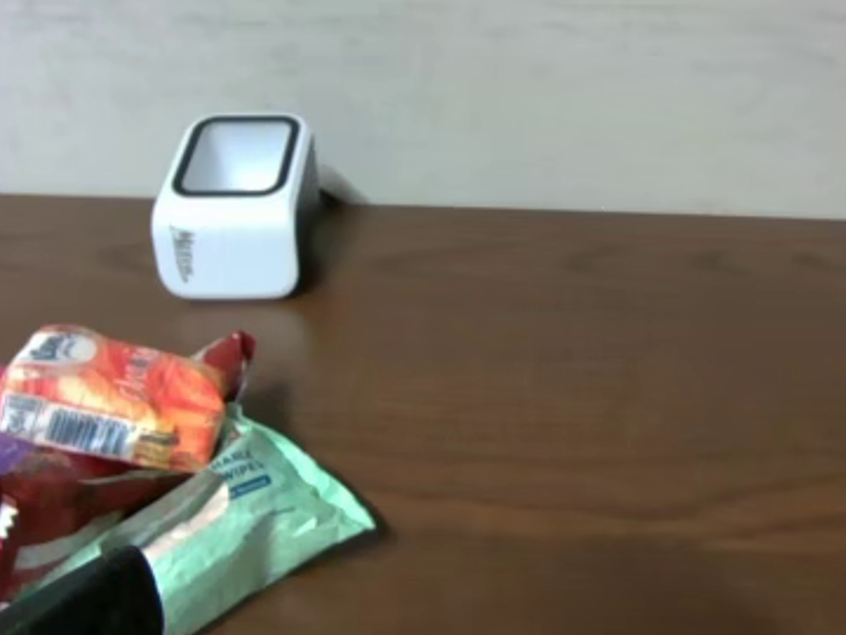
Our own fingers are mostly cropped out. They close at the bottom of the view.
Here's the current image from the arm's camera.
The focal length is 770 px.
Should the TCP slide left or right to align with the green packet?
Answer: left
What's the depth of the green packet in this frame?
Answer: 0.275 m
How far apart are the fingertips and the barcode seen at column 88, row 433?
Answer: 0.222 m
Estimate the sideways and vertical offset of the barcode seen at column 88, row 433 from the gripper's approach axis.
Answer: 0.149 m left, then 0.070 m down
